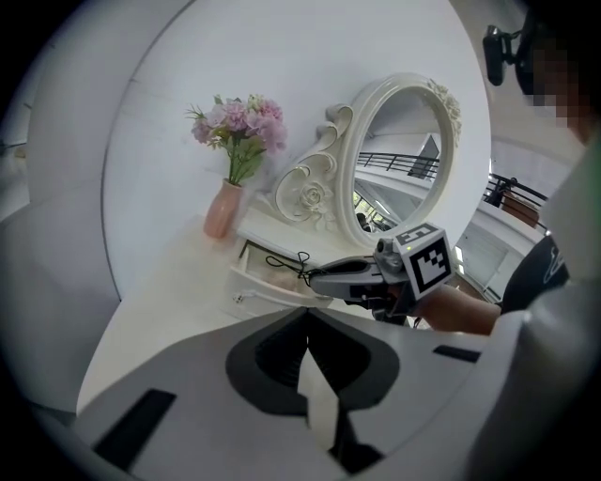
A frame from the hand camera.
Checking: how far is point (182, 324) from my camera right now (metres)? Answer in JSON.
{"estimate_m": 0.132}
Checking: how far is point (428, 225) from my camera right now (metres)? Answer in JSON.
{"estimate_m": 0.156}
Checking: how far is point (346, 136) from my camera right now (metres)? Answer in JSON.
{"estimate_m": 0.282}
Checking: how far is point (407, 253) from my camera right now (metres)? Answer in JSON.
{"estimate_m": 0.138}
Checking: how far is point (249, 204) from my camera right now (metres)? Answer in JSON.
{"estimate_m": 0.324}
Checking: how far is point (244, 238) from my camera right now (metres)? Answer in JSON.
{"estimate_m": 0.253}
